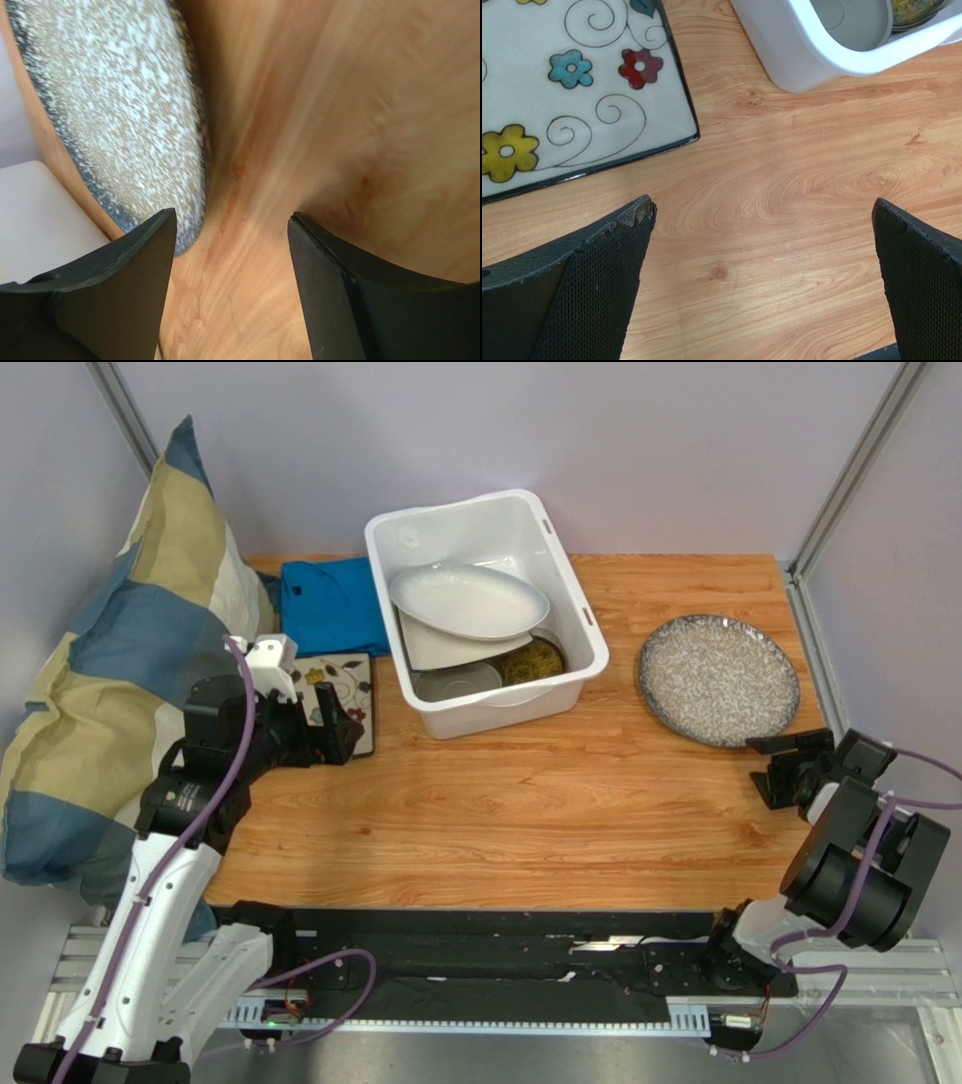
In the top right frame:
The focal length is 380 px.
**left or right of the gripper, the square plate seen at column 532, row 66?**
Left.

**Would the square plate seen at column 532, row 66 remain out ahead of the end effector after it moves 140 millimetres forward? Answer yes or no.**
Yes.

